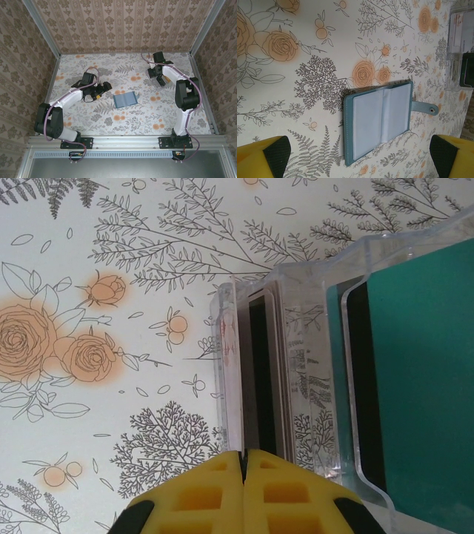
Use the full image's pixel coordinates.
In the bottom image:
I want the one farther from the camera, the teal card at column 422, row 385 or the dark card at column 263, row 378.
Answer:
The dark card
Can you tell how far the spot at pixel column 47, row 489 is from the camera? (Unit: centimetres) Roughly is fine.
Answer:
Approx. 16 cm
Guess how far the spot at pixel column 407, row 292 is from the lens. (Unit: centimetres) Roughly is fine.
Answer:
Approx. 9 cm
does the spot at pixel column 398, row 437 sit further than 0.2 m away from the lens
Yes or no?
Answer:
No
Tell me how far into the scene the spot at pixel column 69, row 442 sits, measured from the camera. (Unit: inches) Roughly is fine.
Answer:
Approx. 6 in
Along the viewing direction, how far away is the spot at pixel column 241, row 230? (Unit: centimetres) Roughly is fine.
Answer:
Approx. 17 cm
